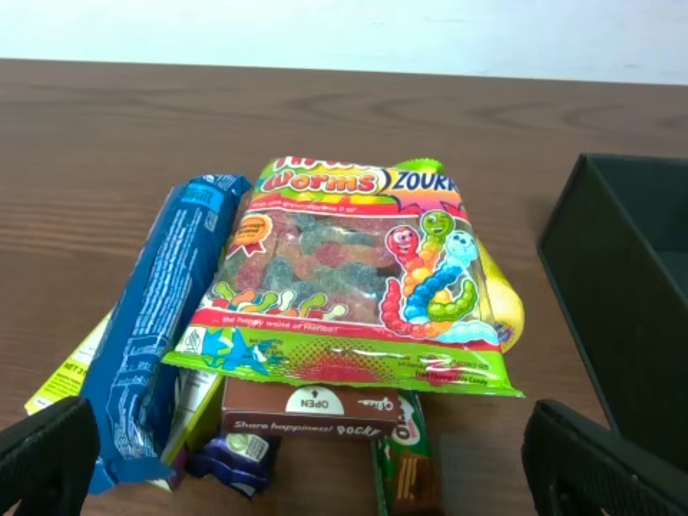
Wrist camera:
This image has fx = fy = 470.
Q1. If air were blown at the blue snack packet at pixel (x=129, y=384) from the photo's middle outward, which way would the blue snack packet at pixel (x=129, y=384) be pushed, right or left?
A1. Left

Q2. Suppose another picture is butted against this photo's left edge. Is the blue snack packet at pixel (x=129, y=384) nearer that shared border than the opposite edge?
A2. Yes

